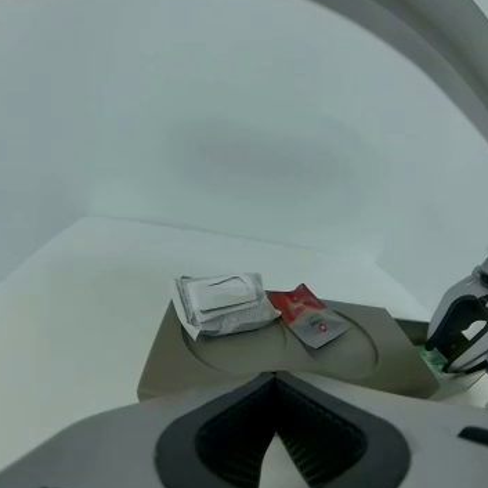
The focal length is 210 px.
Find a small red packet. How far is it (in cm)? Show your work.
Location: (317, 325)
Edge pixels: (278, 292), (334, 339)
Size in pixels = sqrt((334 - 278)^2 + (339 - 292)^2) = 73 px
Actual size: about 6.7 cm
Depth = focal length * actual size / size in pixels = 210 * 6.7 / 73 = 19.3 cm
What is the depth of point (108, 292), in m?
0.221
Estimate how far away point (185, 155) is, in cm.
37.0
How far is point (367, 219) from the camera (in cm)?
53.5
